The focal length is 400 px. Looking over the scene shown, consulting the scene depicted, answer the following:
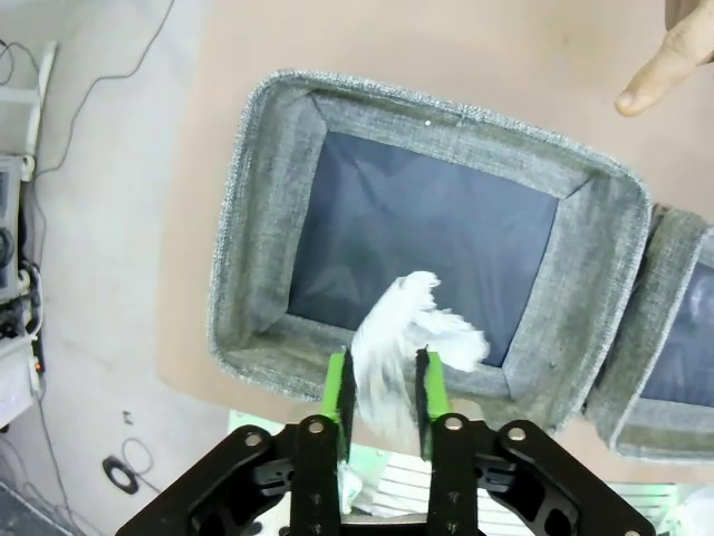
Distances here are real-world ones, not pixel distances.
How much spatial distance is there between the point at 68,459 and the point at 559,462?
8.297 feet

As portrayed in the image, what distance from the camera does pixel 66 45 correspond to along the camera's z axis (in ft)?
3.748

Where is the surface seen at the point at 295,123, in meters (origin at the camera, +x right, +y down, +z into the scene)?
(-0.053, -0.119, 0.305)

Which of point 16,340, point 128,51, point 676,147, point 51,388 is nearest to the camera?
point 676,147

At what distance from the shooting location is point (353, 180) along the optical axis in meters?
0.323

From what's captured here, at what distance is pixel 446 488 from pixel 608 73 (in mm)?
364

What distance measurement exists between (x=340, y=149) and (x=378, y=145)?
3.1 centimetres

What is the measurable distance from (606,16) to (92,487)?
2695 mm

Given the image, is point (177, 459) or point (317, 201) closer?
point (317, 201)

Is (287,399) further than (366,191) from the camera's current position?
Yes

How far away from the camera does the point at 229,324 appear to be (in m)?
0.309

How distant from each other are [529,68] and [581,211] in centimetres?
12.9

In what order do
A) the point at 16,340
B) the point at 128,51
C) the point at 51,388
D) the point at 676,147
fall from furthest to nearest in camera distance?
the point at 51,388
the point at 16,340
the point at 128,51
the point at 676,147

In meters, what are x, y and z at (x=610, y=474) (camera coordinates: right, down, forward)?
(0.298, 0.240, 0.377)

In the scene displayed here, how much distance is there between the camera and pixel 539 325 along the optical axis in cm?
33.2

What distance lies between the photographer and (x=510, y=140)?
0.281 meters

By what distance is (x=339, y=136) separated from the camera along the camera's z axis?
314 mm

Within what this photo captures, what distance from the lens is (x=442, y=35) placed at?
0.961 ft

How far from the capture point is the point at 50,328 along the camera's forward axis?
1460 mm

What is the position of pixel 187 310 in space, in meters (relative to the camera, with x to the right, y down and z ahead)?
(-0.171, 0.037, 0.374)

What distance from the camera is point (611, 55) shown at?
27.8cm

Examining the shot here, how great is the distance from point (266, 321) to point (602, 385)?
0.316 m

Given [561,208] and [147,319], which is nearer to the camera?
[561,208]
